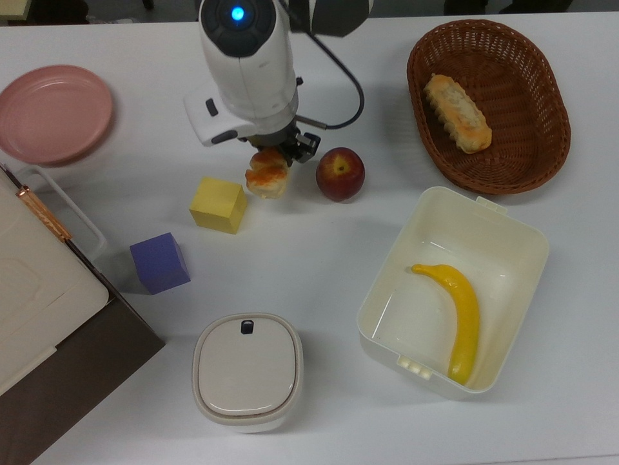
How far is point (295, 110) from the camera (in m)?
0.68
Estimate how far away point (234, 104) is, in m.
0.62
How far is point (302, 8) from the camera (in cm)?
58.5
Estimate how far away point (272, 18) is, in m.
0.52
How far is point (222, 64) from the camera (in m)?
0.53
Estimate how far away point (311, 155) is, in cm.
77.5
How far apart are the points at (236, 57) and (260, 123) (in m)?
0.13
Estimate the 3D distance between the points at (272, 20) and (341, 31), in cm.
12.0
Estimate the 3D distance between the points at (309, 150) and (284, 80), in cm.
18.6
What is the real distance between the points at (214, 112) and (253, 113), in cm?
5.6
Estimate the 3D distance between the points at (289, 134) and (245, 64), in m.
0.20
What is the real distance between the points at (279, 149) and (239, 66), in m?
0.25
